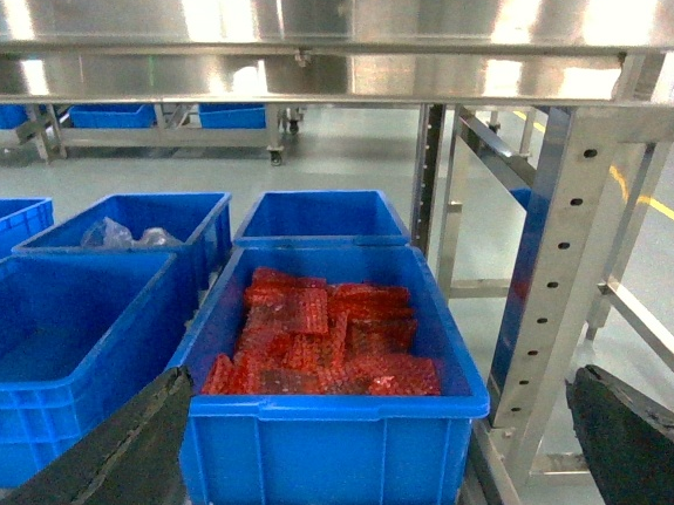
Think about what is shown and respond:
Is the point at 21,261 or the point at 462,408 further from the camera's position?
the point at 21,261

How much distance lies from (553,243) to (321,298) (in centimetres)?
42.9

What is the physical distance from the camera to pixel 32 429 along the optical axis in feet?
1.686

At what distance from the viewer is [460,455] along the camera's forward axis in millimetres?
510

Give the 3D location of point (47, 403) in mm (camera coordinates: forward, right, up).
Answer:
(501, -315, -165)

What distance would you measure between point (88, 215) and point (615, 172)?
1.148 m

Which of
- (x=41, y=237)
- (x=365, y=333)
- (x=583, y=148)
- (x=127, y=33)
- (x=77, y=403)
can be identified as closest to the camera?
(x=127, y=33)

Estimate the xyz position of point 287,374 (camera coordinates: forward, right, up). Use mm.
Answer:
(632, -67, -166)

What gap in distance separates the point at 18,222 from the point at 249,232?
647 millimetres

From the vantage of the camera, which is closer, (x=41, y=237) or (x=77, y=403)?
(x=77, y=403)

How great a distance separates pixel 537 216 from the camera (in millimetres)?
501

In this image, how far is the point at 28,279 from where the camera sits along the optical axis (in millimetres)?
893

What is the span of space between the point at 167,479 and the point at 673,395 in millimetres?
1447

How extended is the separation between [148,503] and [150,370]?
71.6 centimetres

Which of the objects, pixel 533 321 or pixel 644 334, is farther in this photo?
pixel 644 334

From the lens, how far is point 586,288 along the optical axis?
0.575 meters

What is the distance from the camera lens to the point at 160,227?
53.73 inches

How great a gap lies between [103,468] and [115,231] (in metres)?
1.162

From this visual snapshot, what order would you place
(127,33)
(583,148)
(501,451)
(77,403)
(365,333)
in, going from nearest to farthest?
(127,33) → (583,148) → (77,403) → (501,451) → (365,333)

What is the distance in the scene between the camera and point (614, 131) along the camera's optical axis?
436 mm

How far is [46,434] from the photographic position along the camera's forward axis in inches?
20.41

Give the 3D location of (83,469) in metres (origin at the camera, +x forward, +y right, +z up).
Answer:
(0.067, -0.037, -0.032)

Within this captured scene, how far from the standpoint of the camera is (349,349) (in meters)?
0.738
